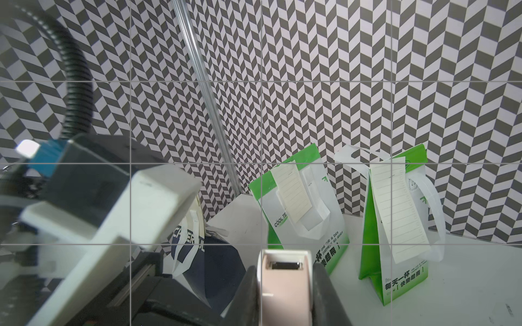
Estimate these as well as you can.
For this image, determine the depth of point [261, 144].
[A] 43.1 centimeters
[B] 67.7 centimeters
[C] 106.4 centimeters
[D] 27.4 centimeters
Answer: B
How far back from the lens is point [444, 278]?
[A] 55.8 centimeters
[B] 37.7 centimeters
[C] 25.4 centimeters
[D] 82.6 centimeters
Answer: B
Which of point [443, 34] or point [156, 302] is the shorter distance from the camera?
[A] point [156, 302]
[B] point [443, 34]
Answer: A
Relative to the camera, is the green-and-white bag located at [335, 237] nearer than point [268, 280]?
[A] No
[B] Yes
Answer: A
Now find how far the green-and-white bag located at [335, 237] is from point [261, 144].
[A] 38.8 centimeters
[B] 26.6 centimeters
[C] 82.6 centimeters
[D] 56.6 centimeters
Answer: A
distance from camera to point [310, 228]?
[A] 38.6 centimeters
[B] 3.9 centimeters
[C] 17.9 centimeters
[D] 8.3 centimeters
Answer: A
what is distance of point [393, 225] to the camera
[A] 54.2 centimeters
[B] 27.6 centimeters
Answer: B
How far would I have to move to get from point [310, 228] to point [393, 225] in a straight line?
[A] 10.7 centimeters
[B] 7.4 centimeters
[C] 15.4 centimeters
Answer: C
